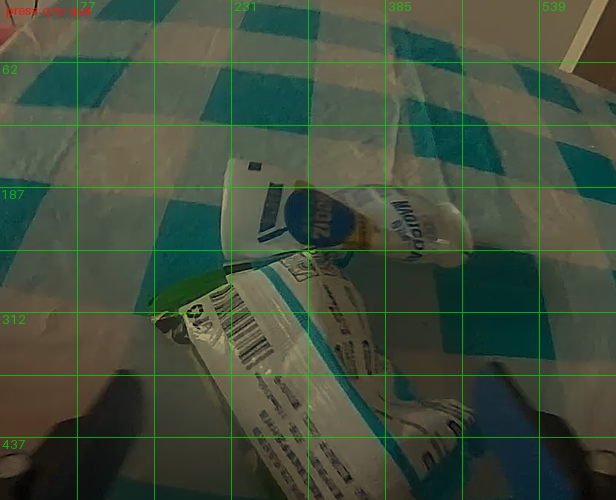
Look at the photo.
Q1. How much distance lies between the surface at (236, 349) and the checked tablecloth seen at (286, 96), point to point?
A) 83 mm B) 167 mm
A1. B

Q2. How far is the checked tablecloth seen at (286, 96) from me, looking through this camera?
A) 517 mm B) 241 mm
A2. B

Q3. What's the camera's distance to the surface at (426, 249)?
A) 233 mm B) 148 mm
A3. B

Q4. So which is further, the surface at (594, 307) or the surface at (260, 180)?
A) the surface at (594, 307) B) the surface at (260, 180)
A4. A

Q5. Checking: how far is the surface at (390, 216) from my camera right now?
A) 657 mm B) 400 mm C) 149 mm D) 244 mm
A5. C

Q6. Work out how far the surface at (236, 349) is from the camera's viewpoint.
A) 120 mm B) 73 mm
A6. A

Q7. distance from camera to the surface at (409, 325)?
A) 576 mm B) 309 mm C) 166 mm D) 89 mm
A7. C

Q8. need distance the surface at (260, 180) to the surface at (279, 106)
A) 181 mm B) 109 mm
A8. B

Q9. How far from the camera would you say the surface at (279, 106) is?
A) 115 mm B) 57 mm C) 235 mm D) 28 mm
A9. C

